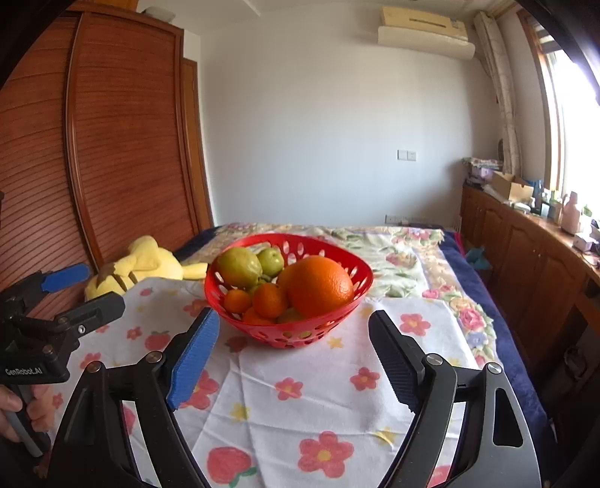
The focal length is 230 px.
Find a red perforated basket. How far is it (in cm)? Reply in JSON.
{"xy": [292, 334], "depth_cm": 23.4}
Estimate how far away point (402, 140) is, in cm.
166.0
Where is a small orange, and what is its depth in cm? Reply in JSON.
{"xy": [236, 302], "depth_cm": 30.1}
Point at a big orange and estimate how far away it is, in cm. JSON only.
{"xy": [319, 287], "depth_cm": 25.2}
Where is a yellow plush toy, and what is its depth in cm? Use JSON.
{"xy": [146, 259], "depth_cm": 66.8}
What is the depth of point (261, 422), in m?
0.20
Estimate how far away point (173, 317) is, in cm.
36.5
